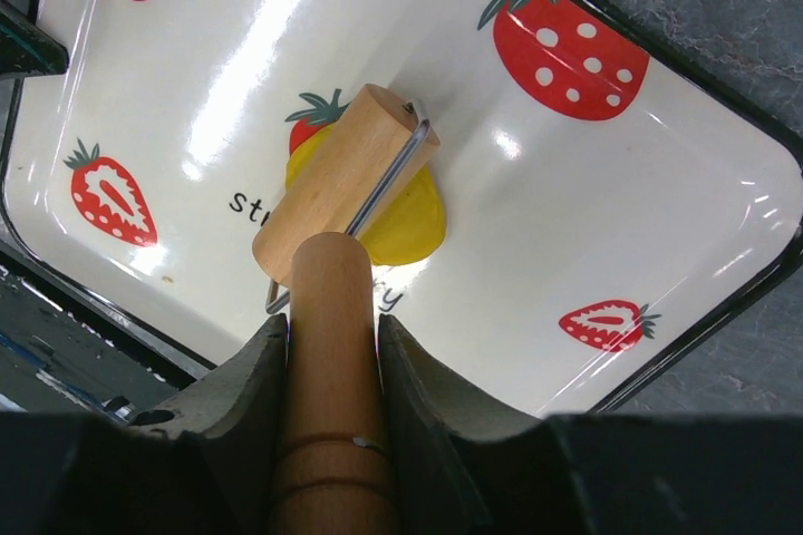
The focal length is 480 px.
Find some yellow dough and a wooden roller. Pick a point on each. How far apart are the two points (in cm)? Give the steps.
Yellow dough: at (403, 236), depth ~ 24.2 cm
Wooden roller: at (340, 175), depth ~ 18.6 cm
Difference across the image ~ 3.7 cm
Depth difference = 24.2 - 18.6 = 5.6 cm
Distance = sqrt(difference across the image**2 + depth difference**2) = sqrt(3.7**2 + 5.6**2) = 6.7 cm
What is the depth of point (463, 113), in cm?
21.8
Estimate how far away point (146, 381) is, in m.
0.340
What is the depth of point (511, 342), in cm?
26.3
